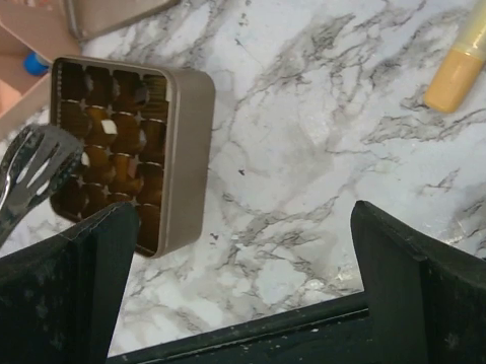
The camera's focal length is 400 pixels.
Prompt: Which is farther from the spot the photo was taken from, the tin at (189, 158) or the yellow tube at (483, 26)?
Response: The tin.

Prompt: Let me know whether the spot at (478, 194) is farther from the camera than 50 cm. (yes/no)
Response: No.

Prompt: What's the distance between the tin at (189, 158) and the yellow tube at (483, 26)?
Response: Approx. 25.9 cm.

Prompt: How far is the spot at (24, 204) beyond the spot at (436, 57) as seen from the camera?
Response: Approx. 4.5 cm.

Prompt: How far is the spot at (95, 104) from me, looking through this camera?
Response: Approx. 42.7 cm.

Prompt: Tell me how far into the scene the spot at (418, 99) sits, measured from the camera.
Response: Approx. 28.9 cm.

